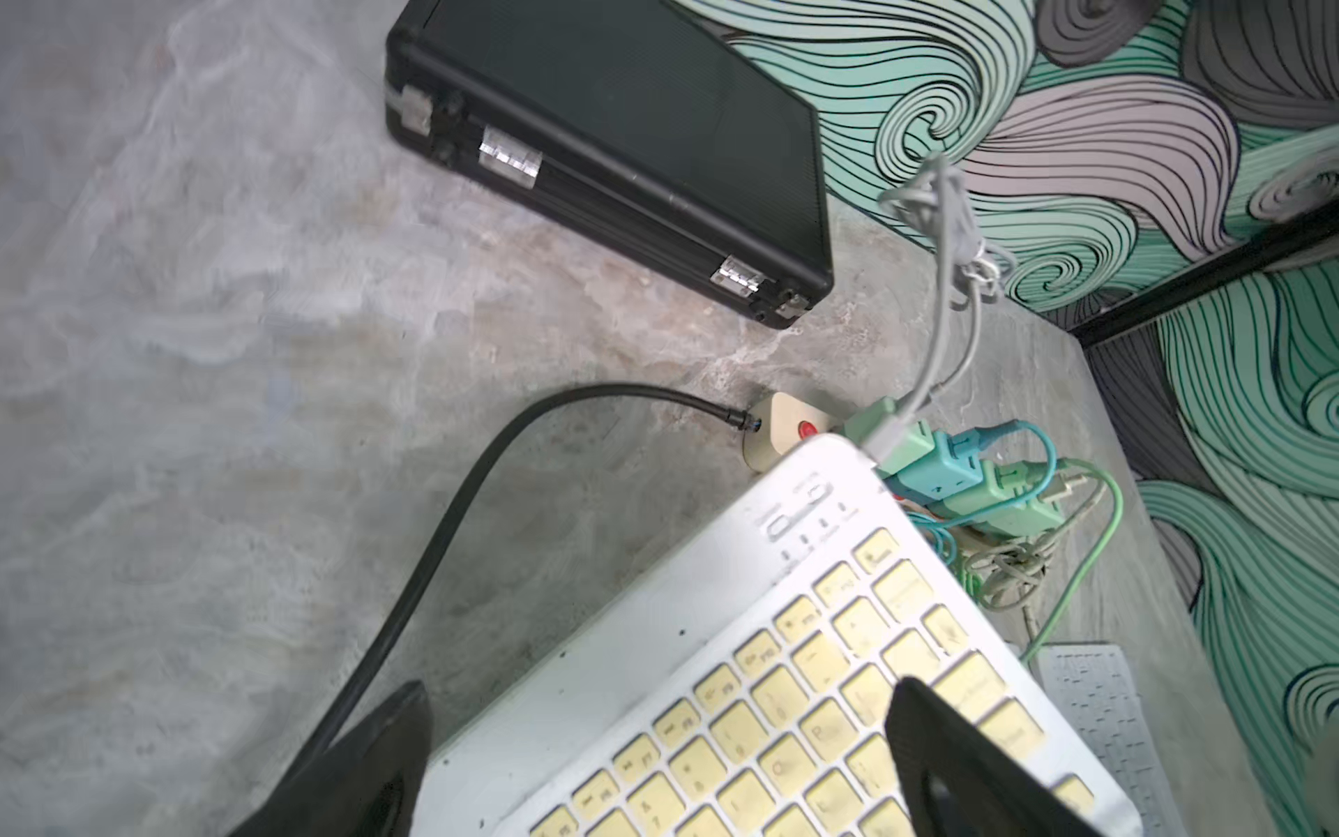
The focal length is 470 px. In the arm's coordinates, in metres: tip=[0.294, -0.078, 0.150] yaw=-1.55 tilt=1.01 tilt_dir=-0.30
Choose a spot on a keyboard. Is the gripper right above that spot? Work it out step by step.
Keyboard: at (759, 651)
Where the gripper would land: (575, 689)
Gap right in the picture ≈ 0.051 m
Gap up in the picture ≈ 0.010 m
Picture right, in the arm's axes = (cos(yaw), sin(yaw)) = (cos(-1.55), sin(-1.55)) = (0.021, -1.000)
Picture up, in the arm's axes = (-sin(yaw), cos(yaw)) = (1.000, 0.021)
Move = gap right × picture right + gap up × picture up = 0.051 × (0.021, -1.000) + 0.010 × (1.000, 0.021) = (0.011, -0.051) m
Target = tip + move = (0.294, -0.078) + (0.011, -0.051) = (0.305, -0.129) m
Distance to move = √(0.011² + (-0.051)²) = 0.052 m
Lined up (within 0.02 m)? 0.052 ≥ 0.02, so no
